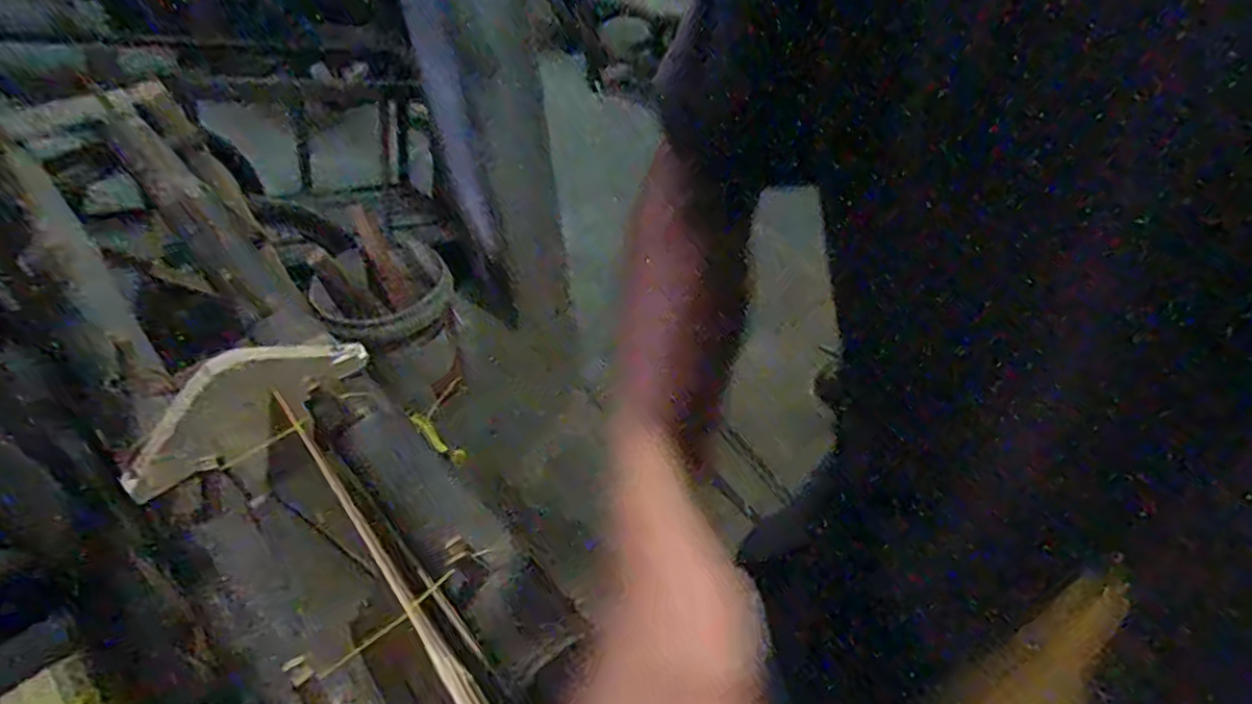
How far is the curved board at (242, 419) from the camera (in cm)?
52.1
